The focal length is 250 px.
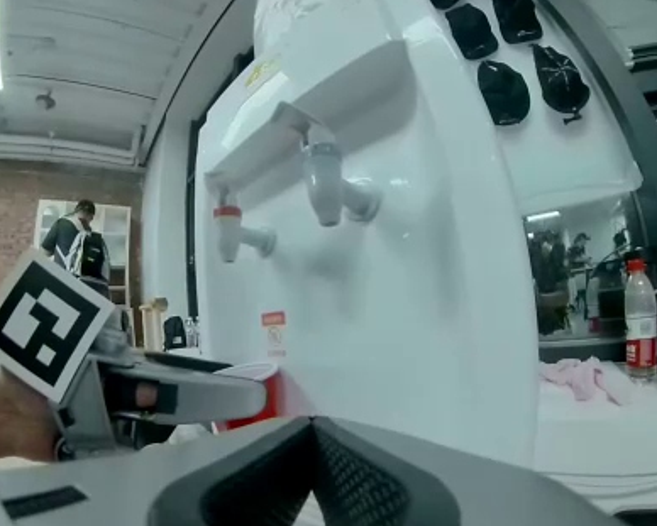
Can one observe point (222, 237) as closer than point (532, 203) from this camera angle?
Yes

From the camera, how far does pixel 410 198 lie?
6.31 inches

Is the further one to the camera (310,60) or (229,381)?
(310,60)

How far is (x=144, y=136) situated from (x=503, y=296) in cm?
368.8

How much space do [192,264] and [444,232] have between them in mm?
2236

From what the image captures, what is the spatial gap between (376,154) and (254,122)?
115 millimetres

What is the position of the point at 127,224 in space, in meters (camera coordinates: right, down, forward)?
(-2.223, -0.489, 2.418)

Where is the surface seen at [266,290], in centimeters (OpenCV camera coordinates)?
(-6.0, 2.6, 24.2)

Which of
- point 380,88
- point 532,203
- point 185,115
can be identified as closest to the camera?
point 380,88

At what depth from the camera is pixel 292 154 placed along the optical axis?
231 mm

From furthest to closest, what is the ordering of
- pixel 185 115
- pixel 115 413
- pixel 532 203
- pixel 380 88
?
1. pixel 185 115
2. pixel 532 203
3. pixel 380 88
4. pixel 115 413

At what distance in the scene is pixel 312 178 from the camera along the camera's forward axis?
0.143m

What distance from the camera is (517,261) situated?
9.7 centimetres

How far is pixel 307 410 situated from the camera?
7.73 inches

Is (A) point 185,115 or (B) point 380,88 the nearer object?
(B) point 380,88

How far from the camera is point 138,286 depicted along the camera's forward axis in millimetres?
2463

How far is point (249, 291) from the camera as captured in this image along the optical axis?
0.259 metres

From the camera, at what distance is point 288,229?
231mm

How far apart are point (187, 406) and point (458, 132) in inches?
8.54

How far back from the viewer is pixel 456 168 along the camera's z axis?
0.387ft

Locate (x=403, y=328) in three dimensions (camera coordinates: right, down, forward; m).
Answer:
(0.048, 0.041, 0.154)

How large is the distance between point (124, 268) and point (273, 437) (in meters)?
3.150

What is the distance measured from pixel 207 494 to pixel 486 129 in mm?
174
